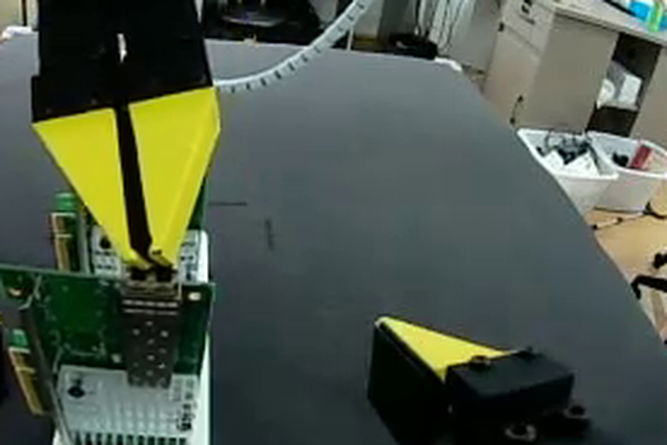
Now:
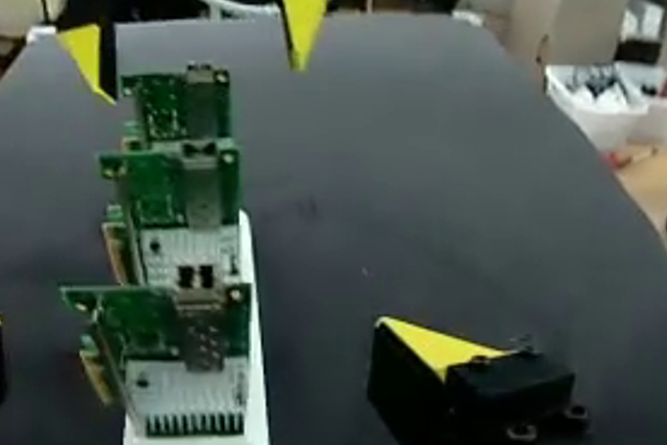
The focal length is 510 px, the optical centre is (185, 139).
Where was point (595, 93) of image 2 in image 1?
[566, 158]
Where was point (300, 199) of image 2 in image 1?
[261, 223]
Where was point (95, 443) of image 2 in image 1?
out of view
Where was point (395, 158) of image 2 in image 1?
[365, 191]
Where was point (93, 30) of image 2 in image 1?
moved
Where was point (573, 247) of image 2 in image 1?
[545, 295]
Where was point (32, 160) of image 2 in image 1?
out of view
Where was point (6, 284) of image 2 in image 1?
out of view
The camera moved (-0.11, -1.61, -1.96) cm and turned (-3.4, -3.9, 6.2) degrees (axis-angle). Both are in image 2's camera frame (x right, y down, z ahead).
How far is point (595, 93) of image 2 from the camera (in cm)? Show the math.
In image 1: (566, 158)
Lens distortion: too large to triangulate
Depth ~ 147.9 cm
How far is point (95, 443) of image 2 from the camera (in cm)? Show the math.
In image 1: out of view, so can't triangulate
Depth ~ 25.3 cm
